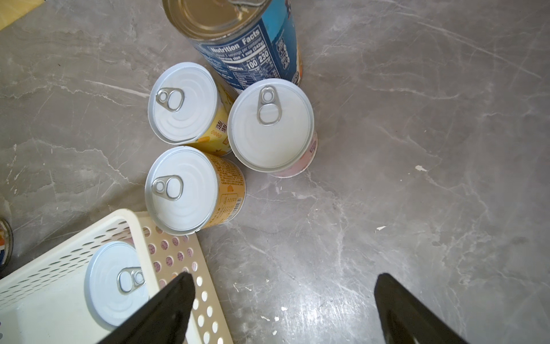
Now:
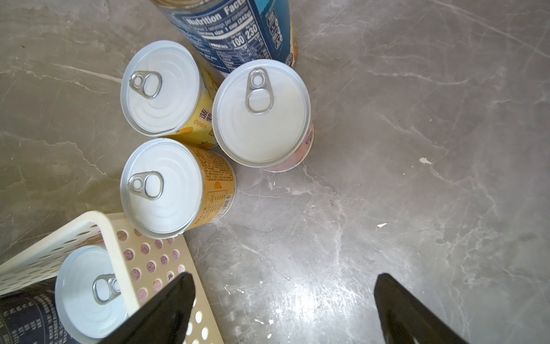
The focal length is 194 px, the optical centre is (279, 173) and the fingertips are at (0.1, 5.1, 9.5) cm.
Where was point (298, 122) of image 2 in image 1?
[303, 132]
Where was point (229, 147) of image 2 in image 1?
[241, 154]
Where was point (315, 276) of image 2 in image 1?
[318, 275]
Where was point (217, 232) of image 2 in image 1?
[227, 233]
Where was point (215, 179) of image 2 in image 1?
[228, 183]
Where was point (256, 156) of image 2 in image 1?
[265, 162]
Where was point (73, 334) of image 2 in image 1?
[97, 321]
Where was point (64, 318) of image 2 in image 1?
[90, 306]
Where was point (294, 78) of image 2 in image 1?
[300, 94]
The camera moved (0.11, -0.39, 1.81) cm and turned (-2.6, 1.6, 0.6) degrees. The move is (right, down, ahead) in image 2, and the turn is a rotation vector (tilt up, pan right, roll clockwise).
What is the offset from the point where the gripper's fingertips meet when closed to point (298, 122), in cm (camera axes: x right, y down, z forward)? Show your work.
Same point in image 1: (303, 132)
Lens distortion: small
Without the rotation = (303, 132) rotated by (2.6, -1.6, -0.6) degrees = (297, 123)
Parallax in x = 297 − 298 = -1 px, too small to triangulate
Depth ≈ 14.2 cm
Right of the camera ≈ 1.4 cm
Down from the camera ≈ -3.5 cm
Offset = (right, down, depth) − fingertips = (1.4, -3.5, 14.2) − (0.1, 5.1, 9.5) = (1.3, -8.6, 4.7) cm
Between the fingers? no
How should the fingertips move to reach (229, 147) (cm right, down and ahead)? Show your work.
Same point in image 1: (241, 154)
Lens distortion: small
Without the rotation = (241, 154) rotated by (2.6, -1.6, -0.6) degrees = (235, 145)
Parallax in x = 235 − 229 = 6 px, too small to triangulate
Depth ≈ 15.0 cm
Right of the camera = (x − centre x) × depth ÷ focal length = (229 − 279) × 15.0 ÷ 194 = -3.9 cm
Down from the camera = (y − centre y) × depth ÷ focal length = (147 − 173) × 15.0 ÷ 194 = -2.0 cm
Offset = (right, down, depth) − fingertips = (-3.9, -2.0, 15.0) − (0.1, 5.1, 9.5) = (-4.0, -7.1, 5.5) cm
Between the fingers? no
